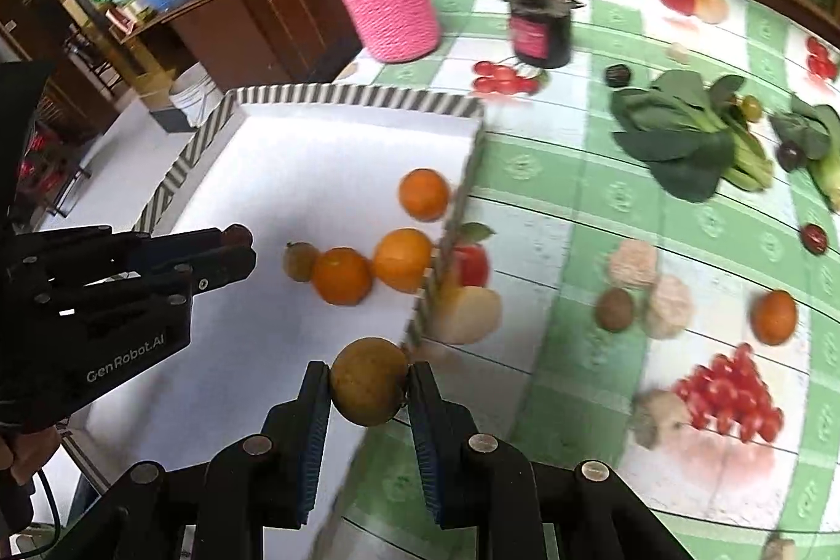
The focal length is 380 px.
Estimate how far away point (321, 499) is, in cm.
17.1
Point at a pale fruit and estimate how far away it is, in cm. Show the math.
Location: (368, 378)
Edges: (362, 425), (373, 337)
Size in the image = sqrt((373 - 362)^2 + (425 - 337)^2) = 89 px
Real size ≈ 2.7 cm
Depth = focal length * real size / size in the image = 380 * 2.7 / 89 = 11.5 cm
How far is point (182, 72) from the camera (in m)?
1.627
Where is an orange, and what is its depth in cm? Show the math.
Location: (340, 272)
Edges: (311, 274), (373, 278)
Size in the image = sqrt((373 - 311)^2 + (278 - 274)^2) = 62 px
Real size ≈ 3.3 cm
Depth = focal length * real size / size in the image = 380 * 3.3 / 62 = 20.2 cm
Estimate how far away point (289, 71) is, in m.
1.271
